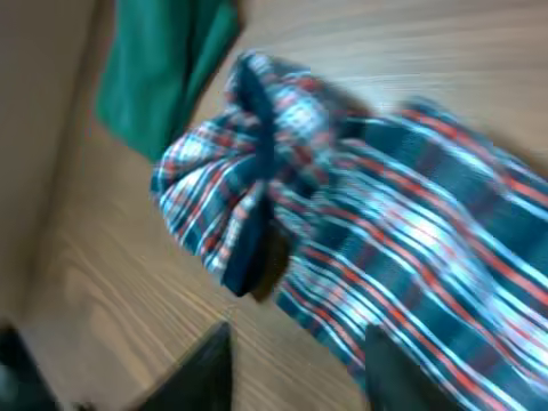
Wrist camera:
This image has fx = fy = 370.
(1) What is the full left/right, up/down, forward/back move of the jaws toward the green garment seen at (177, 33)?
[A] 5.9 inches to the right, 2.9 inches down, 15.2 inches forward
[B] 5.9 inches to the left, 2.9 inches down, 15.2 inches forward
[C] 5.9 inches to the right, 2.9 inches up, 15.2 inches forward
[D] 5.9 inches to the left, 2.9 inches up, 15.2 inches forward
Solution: D
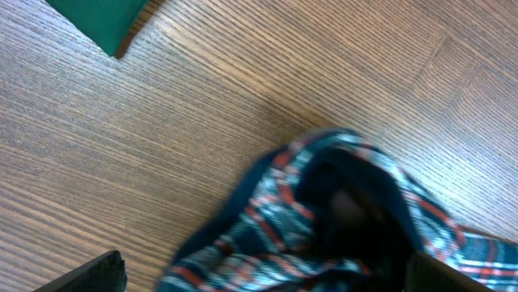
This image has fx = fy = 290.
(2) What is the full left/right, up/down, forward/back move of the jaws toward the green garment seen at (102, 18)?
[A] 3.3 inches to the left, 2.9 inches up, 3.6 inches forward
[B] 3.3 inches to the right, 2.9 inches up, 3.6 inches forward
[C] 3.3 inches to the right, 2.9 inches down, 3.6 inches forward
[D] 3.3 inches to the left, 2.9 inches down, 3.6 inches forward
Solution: A
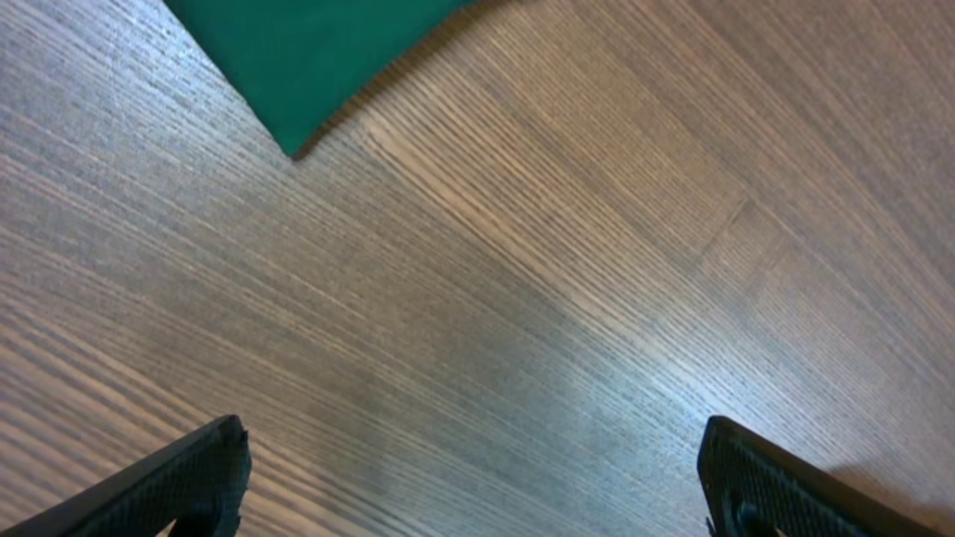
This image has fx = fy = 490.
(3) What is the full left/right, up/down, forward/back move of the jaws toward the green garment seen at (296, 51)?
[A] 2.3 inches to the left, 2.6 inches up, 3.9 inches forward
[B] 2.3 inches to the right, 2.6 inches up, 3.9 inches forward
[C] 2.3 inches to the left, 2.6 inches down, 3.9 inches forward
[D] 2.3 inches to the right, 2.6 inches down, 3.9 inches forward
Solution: A
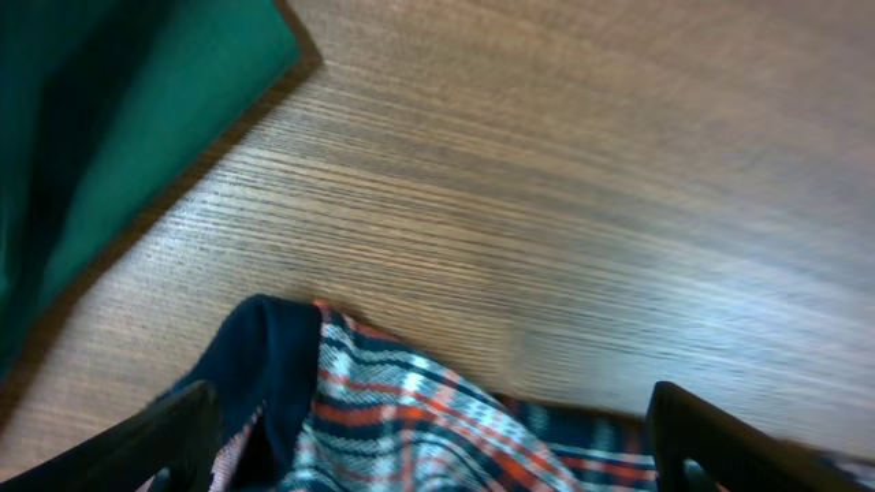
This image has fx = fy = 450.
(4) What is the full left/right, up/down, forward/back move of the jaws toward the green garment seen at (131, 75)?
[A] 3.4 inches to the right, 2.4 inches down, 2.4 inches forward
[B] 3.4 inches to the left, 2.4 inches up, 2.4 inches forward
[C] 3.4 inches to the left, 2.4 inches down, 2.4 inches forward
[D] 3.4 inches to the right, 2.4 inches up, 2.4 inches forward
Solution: B
